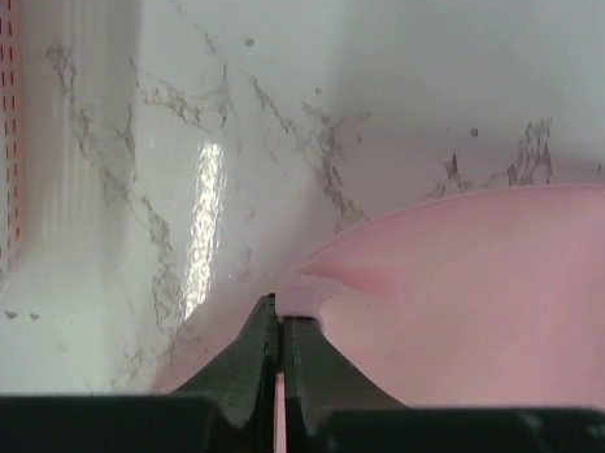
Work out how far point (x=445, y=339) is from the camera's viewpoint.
Approximately 10.5 inches
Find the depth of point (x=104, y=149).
Approximately 10.1 inches
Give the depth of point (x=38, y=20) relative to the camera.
Approximately 9.4 inches
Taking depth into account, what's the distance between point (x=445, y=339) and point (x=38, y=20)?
Approximately 10.1 inches
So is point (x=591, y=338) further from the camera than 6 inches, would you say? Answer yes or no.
Yes
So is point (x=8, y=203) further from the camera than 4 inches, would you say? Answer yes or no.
Yes
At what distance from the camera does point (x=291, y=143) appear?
Approximately 10.0 inches
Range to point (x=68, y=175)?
Approximately 10.2 inches
